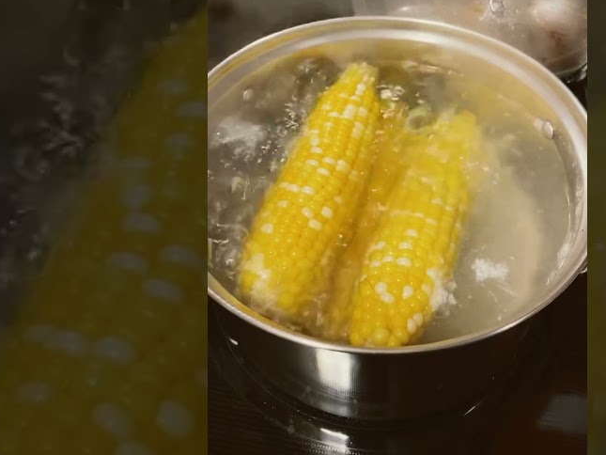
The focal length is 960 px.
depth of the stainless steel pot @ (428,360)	0.547 m
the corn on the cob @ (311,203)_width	0.052 m
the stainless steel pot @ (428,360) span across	0.242 m
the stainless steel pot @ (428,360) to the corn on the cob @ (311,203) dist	0.120 m
